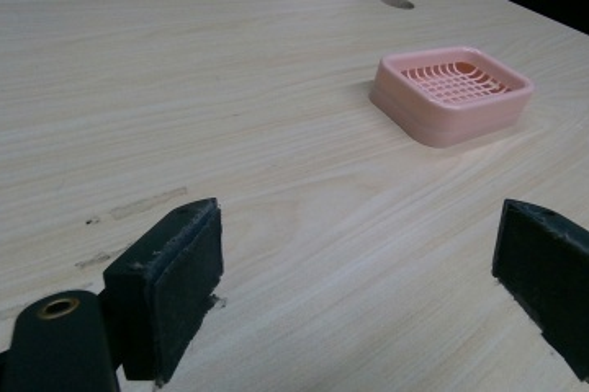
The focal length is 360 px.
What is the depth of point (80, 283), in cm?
15.5
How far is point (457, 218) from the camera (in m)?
0.22
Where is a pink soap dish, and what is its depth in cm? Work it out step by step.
Position in the image: (454, 93)
Endpoints: (374, 105), (532, 87)
Size in pixels = √((532 - 374)² + (105 - 87)²) = 159 px
Real size ≈ 13.1 cm
Distance = focal length · real size / size in pixels = 360 · 13.1 / 159 = 29.7 cm
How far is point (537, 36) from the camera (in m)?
0.48
